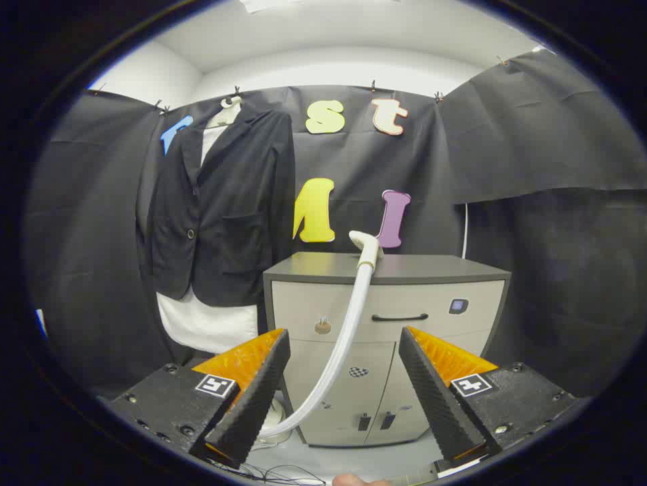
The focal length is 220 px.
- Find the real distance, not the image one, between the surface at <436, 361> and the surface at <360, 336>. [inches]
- 13.3 in
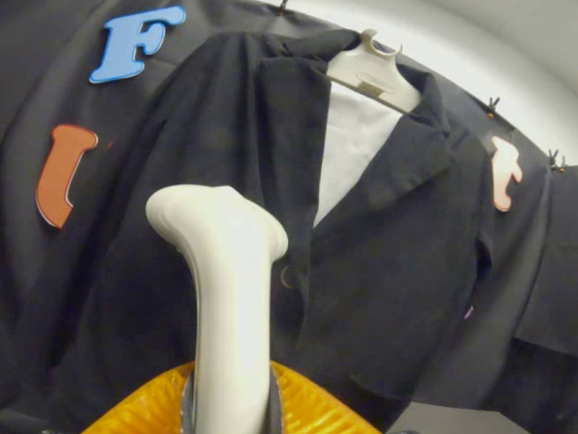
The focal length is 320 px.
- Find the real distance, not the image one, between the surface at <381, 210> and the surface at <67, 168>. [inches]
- 30.5 in
